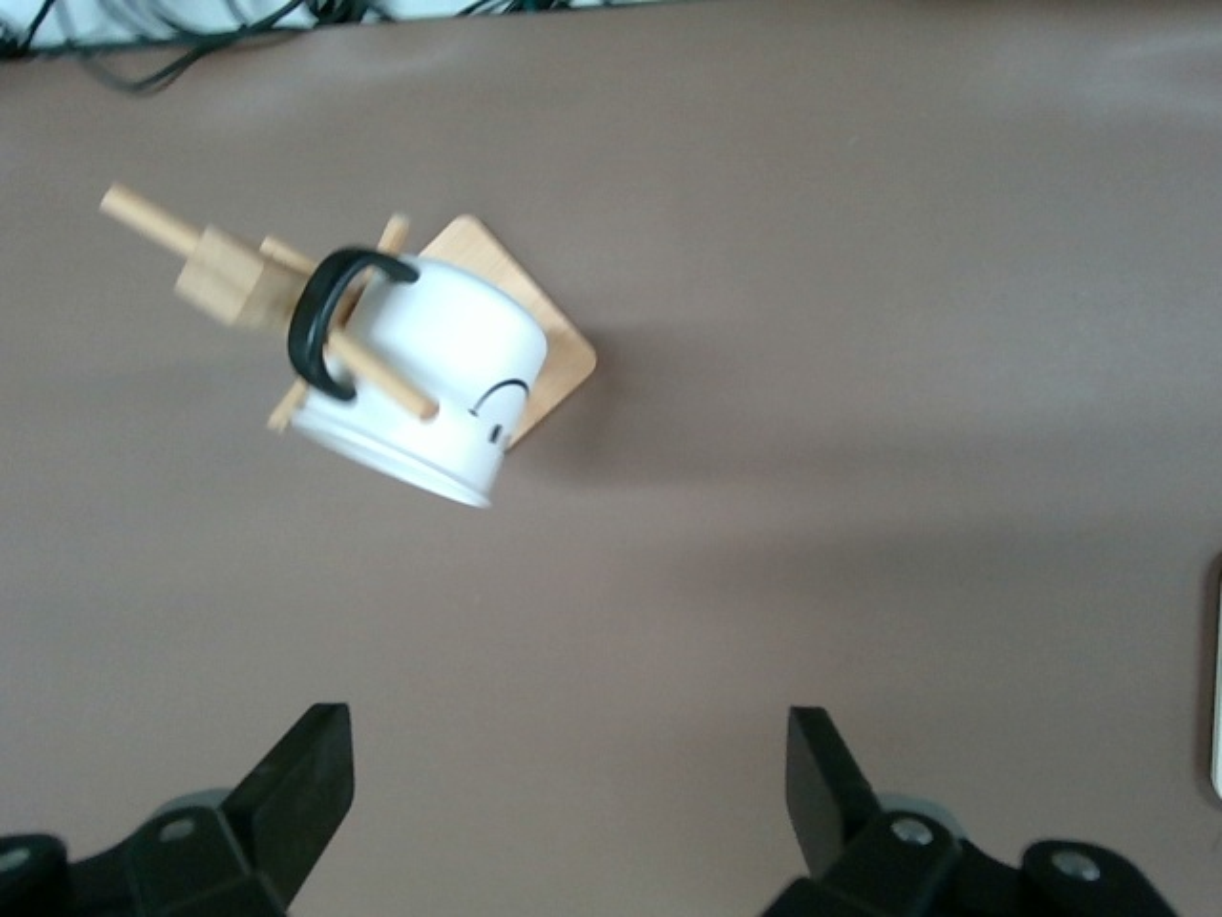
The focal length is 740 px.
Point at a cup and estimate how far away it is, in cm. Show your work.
Pixel: (440, 325)
Endpoints: (294, 322), (522, 409)
Apparent span = √((522 − 294)² + (409 − 322)²) = 244 px
Physical span ≈ 10.3 cm
Depth = focal length × physical span ÷ apparent span = 740 × 10.3 ÷ 244 = 31.2 cm
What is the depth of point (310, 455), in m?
0.609
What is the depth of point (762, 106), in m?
0.571
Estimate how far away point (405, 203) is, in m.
0.591
